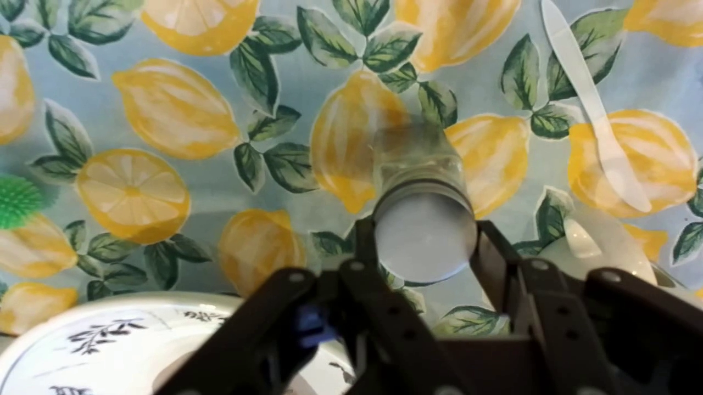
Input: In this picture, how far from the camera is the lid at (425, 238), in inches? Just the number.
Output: 6.5
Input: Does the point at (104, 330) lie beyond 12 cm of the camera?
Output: yes
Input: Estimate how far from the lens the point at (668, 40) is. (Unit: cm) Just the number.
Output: 23.2
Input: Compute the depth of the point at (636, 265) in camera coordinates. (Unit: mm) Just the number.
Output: 198
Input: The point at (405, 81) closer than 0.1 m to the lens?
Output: no
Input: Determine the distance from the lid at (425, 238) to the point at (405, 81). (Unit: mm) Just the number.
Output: 123
